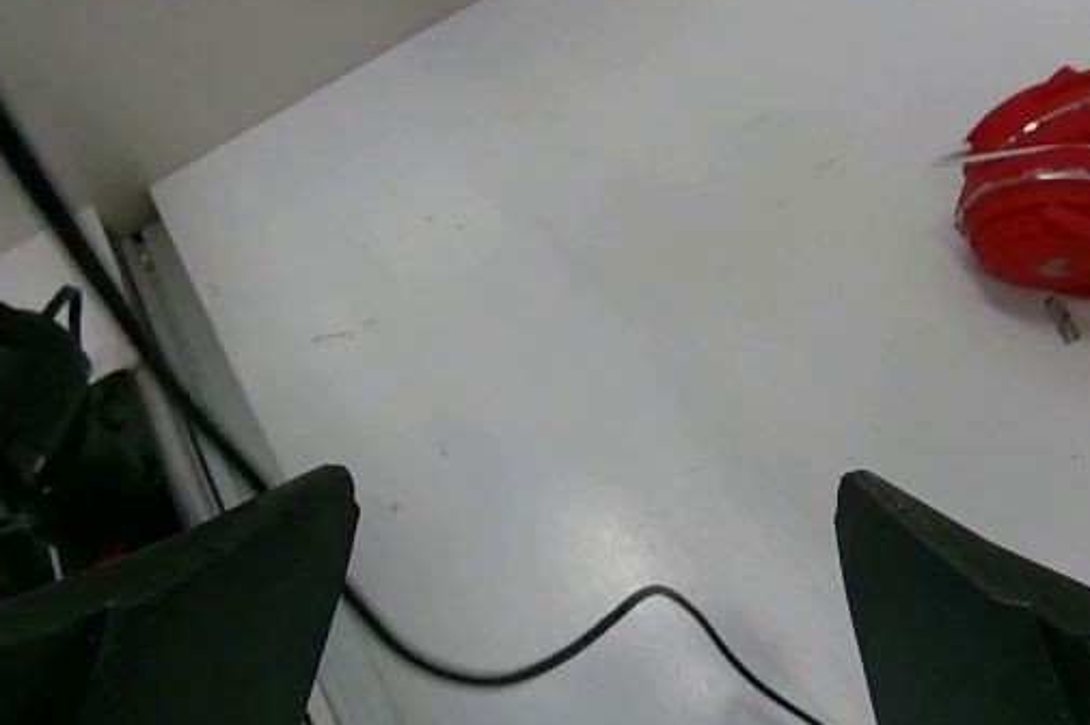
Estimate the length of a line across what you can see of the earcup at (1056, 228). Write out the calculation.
True size ≈ 7.2 cm
Edges: (1047, 287), (1071, 147)
Size in the image = √((1071 − 1047)² + (287 − 147)²) = 142 px
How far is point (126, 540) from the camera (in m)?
0.461
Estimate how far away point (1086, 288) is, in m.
0.428
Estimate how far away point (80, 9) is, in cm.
57.7
